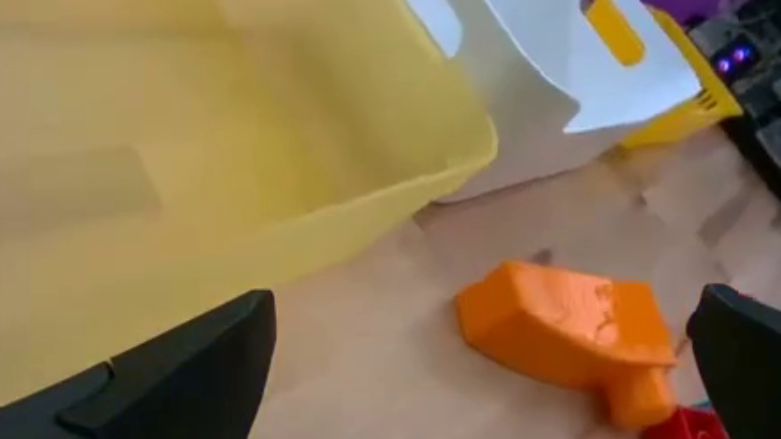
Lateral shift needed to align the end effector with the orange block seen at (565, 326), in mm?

39 mm to the right

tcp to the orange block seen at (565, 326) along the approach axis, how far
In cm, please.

8.7 cm

